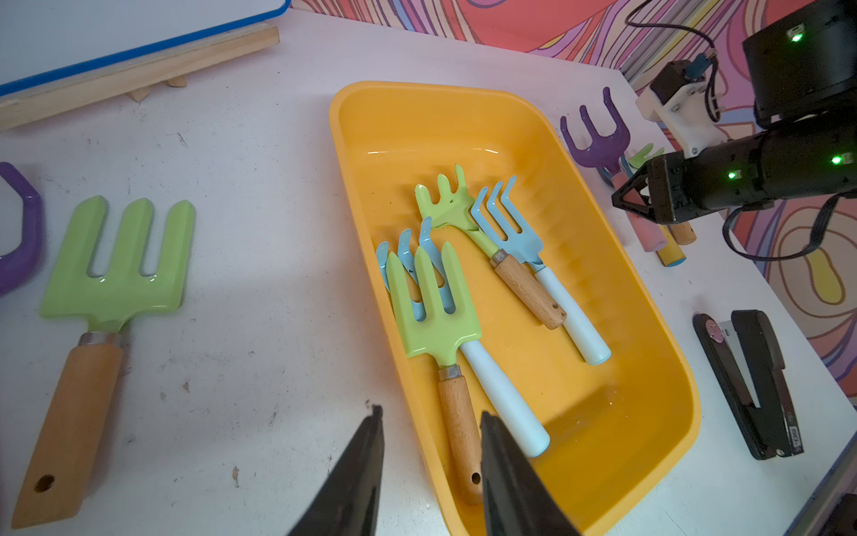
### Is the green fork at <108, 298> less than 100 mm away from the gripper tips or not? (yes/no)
no

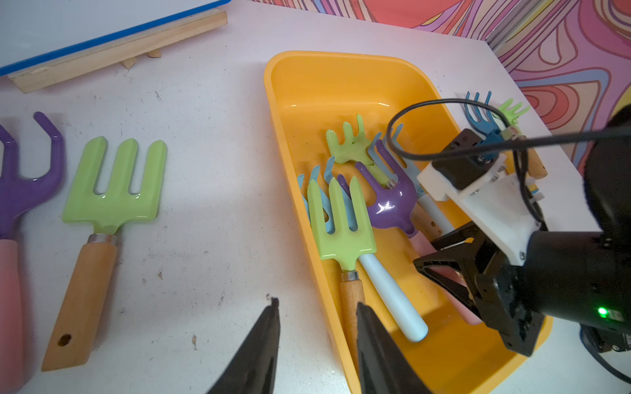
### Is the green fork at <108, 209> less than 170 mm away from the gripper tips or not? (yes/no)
no

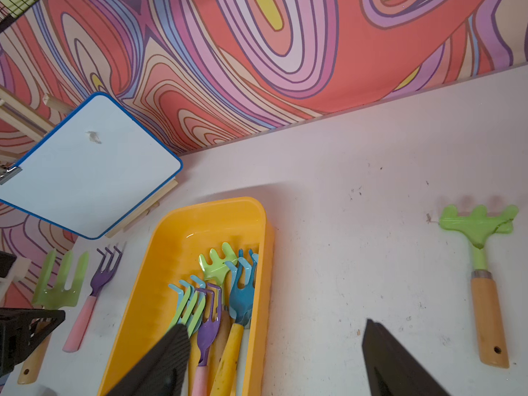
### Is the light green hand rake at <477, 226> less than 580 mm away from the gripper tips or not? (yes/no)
yes

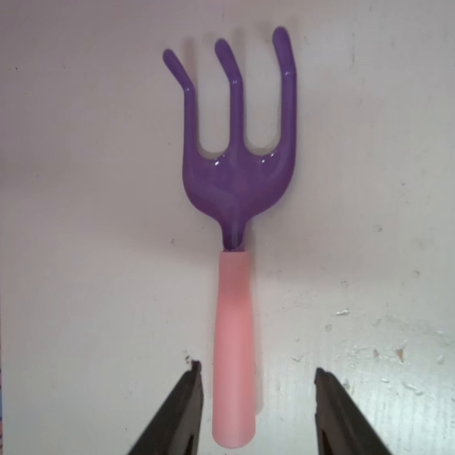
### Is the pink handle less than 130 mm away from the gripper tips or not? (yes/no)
yes

